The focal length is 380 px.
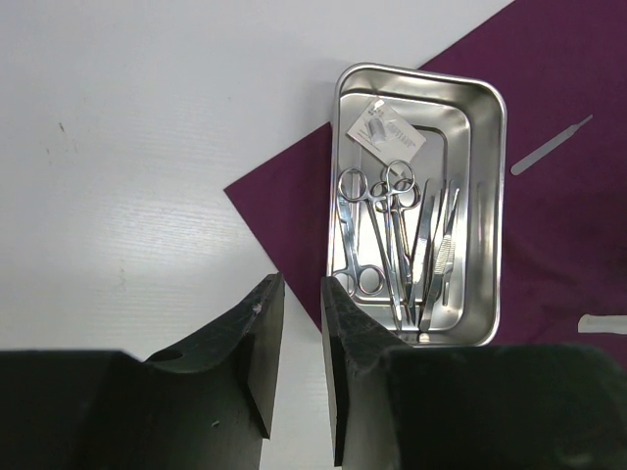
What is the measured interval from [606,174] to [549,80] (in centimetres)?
12.4

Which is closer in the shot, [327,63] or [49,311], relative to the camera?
[49,311]

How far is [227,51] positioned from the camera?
342mm

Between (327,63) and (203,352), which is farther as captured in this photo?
(327,63)

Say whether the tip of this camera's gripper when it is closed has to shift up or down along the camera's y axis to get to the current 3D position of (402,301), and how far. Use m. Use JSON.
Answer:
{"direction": "down", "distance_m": 0.041}

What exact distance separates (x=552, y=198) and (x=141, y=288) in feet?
1.368

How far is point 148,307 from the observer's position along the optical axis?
32.1 centimetres

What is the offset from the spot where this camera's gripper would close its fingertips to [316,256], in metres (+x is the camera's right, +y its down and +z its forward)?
(0.006, -0.002, 0.202)

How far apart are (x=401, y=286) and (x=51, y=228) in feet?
1.003

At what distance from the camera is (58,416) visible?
0.103ft

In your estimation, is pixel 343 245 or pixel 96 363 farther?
pixel 343 245

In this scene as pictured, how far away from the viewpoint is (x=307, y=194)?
351 millimetres

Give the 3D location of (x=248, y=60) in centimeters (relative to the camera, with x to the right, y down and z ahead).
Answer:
(-6.2, -16.3, 34.5)

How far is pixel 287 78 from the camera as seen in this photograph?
0.352 m

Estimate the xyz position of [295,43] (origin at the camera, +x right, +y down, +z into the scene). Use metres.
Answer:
(-0.019, -0.183, 0.354)

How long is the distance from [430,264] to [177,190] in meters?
0.242

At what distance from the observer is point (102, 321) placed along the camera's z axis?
0.313m

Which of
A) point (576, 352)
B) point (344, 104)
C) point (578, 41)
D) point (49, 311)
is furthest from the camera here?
point (578, 41)

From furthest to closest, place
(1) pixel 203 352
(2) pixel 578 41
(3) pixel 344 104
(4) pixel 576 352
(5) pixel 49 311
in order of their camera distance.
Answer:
(2) pixel 578 41, (3) pixel 344 104, (5) pixel 49 311, (1) pixel 203 352, (4) pixel 576 352

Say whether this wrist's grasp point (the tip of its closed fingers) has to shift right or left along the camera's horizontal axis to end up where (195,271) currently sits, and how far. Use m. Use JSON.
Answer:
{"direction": "left", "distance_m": 0.098}

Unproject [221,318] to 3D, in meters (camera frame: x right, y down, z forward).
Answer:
(-0.024, 0.020, 0.098)

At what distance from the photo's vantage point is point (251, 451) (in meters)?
0.095

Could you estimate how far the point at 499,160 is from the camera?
34.2cm

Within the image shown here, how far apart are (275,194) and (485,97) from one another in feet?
0.691

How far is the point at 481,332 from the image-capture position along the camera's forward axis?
34.2cm

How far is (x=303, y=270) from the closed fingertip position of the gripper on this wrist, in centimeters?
19.9

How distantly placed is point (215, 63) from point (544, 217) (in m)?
0.363
